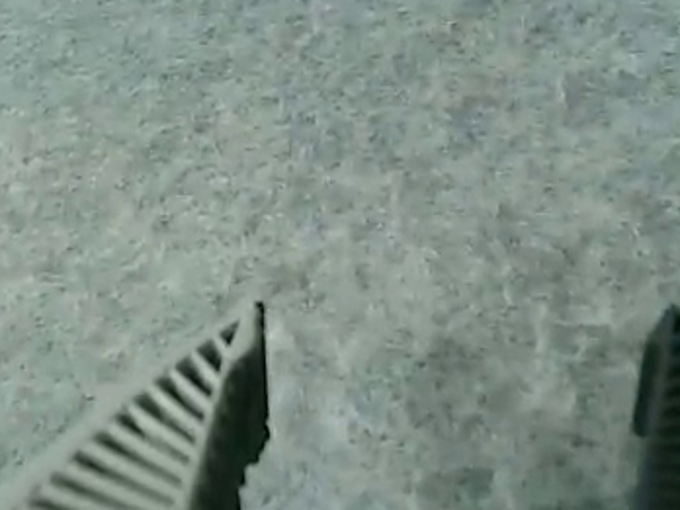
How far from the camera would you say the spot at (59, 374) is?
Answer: The camera is 23.7 cm from the spot at (59, 374).
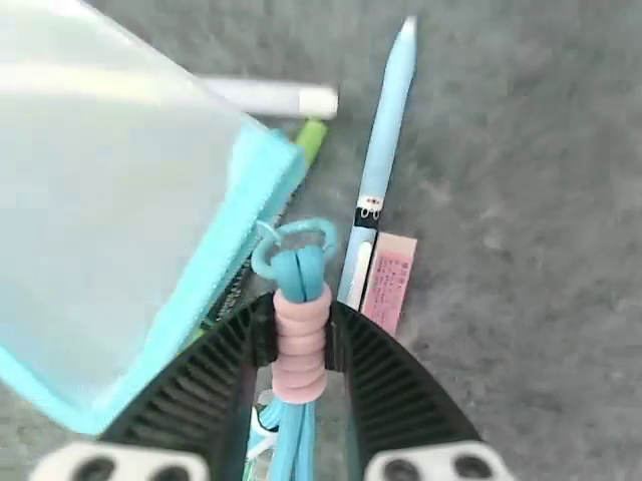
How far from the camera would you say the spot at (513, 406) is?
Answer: The camera is 20.9 cm from the spot at (513, 406).
